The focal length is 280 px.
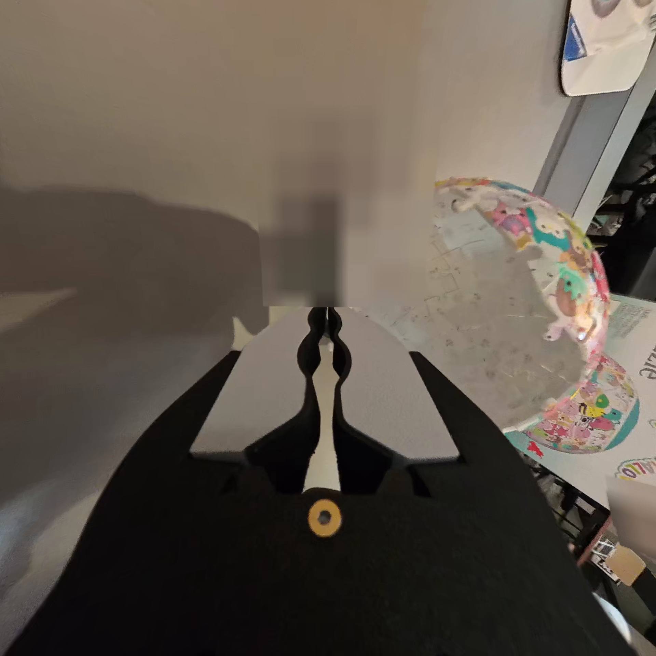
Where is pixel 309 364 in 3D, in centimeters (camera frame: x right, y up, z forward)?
(-0.7, -1.3, 9.8)

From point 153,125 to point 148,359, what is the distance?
0.108 m

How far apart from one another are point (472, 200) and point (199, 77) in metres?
0.123

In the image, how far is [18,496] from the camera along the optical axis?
13.7cm

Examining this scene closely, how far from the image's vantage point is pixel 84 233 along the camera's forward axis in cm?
11.5

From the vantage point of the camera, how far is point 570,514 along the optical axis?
12.822 ft

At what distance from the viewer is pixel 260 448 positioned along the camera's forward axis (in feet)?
0.210

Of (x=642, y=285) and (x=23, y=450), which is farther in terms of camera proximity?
(x=642, y=285)

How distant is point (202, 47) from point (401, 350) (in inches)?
5.75

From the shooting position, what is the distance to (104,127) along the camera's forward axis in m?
0.107

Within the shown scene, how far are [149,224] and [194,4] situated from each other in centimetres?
8.6

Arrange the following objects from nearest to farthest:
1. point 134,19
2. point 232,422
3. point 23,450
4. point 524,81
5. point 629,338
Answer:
point 232,422 < point 134,19 < point 23,450 < point 524,81 < point 629,338

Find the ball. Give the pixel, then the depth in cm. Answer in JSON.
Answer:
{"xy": [515, 319], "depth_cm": 9.5}

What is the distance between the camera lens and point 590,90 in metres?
0.255

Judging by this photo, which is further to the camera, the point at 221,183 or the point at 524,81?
the point at 524,81

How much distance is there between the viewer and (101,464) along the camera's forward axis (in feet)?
0.499

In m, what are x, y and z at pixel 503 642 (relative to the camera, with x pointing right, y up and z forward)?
(0.024, -0.042, 0.037)

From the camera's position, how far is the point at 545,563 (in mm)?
47
